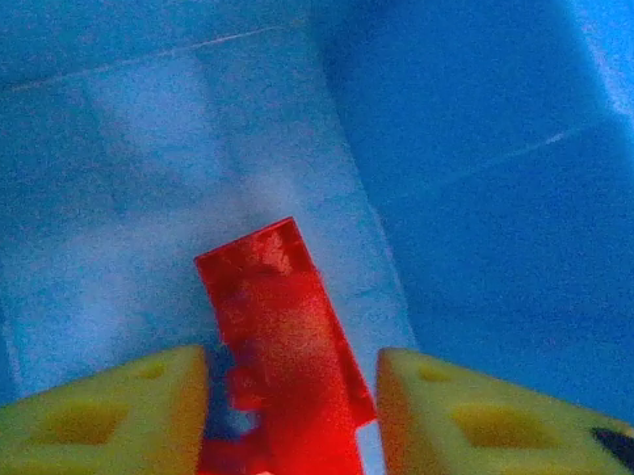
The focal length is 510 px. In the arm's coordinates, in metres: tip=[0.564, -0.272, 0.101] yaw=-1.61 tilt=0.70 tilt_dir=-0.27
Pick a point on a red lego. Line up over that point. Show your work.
Red lego: pixel (280, 332)
Spot straight below the gripper: (280, 367)
Offset right in the image ≈ 0.000 m
Offset up in the image ≈ 0.007 m
Image right, in the arm's axes = (cos(yaw), sin(yaw)) = (cos(-1.61), sin(-1.61)) = (-0.039, -0.999)
Image up, in the arm's axes = (-sin(yaw), cos(yaw)) = (0.999, -0.039)
Move = offset right × image right + offset up × image up = 0.000 × (-0.039, -0.999) + 0.007 × (0.999, -0.039) = (0.007, 0.000) m
Goal = tip + move = (0.564, -0.272) + (0.007, 0.000) = (0.571, -0.272) m
Distance to move = √(0.007² + 0.000²) = 0.007 m
Lined up before the move (within 0.02 m)? 0.007 < 0.02, so yes
